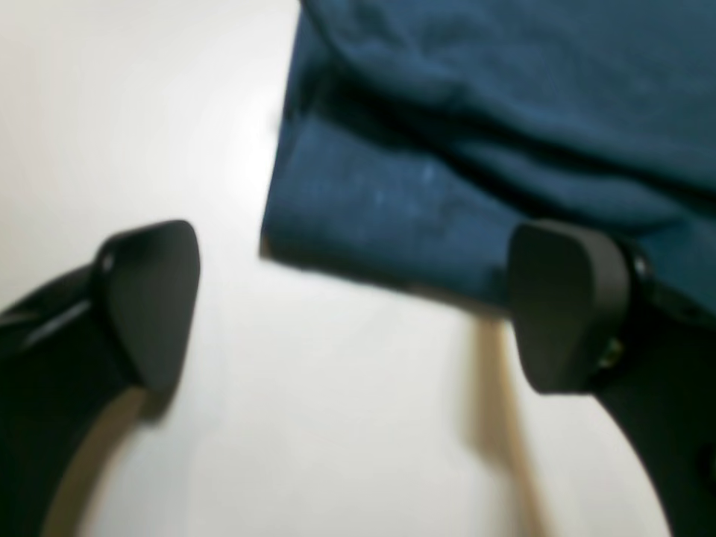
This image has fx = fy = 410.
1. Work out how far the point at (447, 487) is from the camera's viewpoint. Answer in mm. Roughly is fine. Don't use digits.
One hundred twenty millimetres.
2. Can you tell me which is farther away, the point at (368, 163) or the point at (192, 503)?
The point at (368, 163).
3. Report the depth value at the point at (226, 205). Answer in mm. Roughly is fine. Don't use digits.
One hundred twenty-five millimetres.
